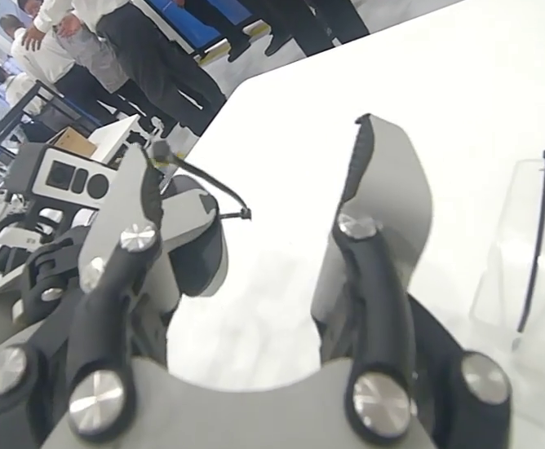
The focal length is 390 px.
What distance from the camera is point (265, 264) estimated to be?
1.191ft

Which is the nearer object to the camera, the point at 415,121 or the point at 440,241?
the point at 440,241

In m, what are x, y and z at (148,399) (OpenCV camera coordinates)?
(-0.020, 0.027, 0.065)

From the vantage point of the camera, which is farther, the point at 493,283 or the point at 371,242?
the point at 493,283

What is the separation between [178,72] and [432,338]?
1970 millimetres

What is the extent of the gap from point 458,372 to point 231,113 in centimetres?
62.1

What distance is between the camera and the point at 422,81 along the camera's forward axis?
34.3 centimetres

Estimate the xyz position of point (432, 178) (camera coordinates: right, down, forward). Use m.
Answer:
(0.122, -0.037, 0.284)

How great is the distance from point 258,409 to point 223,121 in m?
0.624

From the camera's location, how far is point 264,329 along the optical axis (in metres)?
0.323

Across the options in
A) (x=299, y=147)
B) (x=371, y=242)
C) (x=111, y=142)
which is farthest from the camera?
(x=111, y=142)

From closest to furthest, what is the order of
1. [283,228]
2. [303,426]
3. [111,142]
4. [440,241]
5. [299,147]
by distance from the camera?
1. [303,426]
2. [440,241]
3. [283,228]
4. [299,147]
5. [111,142]

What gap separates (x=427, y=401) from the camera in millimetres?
77

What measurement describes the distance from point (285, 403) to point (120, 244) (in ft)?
0.160

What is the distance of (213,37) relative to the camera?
10.152 ft

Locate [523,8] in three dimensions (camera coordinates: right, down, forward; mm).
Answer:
(221, -189, 302)

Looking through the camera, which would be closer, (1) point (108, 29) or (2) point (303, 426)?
(2) point (303, 426)

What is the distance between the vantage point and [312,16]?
1.386 metres

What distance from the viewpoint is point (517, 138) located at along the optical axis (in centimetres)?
25.3

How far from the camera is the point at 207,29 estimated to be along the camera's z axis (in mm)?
3035

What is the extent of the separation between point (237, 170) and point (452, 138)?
0.286 m

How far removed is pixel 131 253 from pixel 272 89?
537 millimetres

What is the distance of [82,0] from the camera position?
1.495 meters
